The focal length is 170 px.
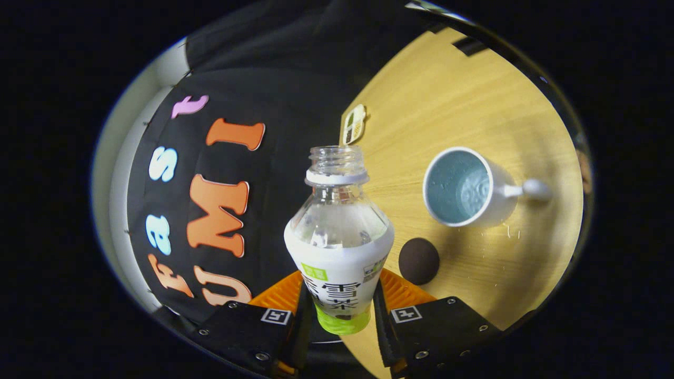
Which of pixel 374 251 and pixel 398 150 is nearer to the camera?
pixel 374 251

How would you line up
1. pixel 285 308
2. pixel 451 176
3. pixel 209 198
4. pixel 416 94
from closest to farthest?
pixel 285 308, pixel 451 176, pixel 416 94, pixel 209 198

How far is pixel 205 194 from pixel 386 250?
79.8cm

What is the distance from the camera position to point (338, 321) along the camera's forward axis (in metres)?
0.12

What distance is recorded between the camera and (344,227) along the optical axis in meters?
0.08

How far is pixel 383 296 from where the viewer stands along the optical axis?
92 mm

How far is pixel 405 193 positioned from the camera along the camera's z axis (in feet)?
1.19

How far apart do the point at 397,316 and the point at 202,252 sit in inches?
33.19

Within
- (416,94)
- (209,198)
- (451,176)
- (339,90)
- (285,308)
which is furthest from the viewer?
(339,90)

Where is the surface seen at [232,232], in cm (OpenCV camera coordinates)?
(-45.8, 17.6, 61.0)

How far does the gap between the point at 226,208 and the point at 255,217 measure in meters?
0.14

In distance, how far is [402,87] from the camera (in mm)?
395

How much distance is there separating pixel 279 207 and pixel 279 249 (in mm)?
207

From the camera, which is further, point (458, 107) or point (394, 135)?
point (394, 135)

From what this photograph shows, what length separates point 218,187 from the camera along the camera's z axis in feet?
2.01

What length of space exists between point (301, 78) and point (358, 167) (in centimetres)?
110.7

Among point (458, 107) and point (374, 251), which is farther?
point (458, 107)

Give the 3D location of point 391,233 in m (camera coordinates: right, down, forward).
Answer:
(0.028, 0.023, 0.091)

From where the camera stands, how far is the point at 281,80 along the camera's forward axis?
0.75 metres

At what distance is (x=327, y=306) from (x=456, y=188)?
9.34 inches

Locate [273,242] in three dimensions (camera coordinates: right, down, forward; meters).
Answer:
(-0.287, 0.223, 0.663)

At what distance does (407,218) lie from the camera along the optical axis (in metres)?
0.35

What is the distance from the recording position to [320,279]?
8.4 centimetres
